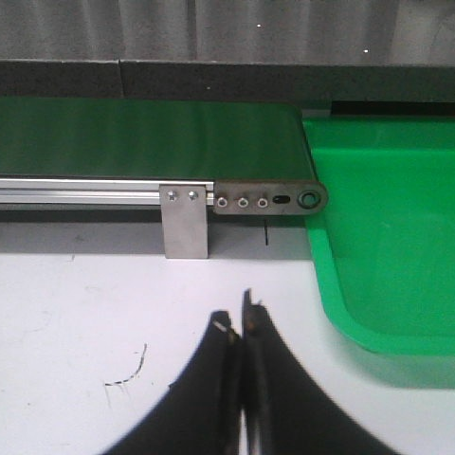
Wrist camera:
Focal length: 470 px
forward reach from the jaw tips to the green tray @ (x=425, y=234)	26.7 centimetres
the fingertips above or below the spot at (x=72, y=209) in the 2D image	below
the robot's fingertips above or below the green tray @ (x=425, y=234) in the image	below
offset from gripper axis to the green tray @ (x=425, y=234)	right 15.8 centimetres / down 8.2 centimetres
